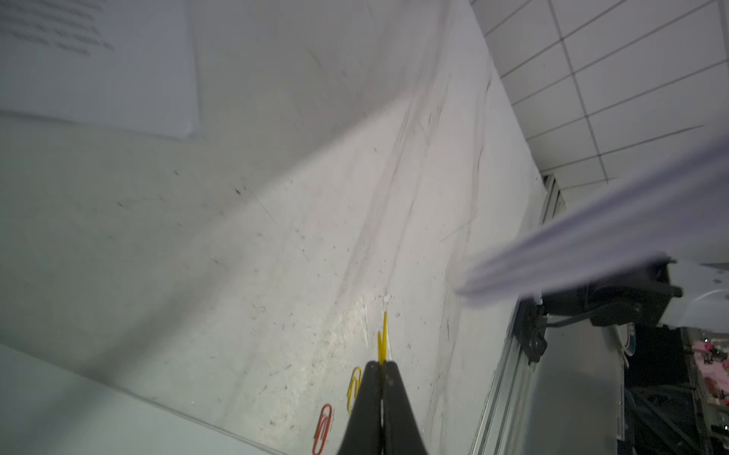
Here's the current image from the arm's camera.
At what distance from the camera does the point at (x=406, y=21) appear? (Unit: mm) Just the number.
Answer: 319
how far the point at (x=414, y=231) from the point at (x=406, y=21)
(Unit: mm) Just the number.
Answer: 251
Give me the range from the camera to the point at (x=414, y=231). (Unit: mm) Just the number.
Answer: 267
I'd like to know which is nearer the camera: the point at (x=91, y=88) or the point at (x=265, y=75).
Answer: point at (x=91, y=88)
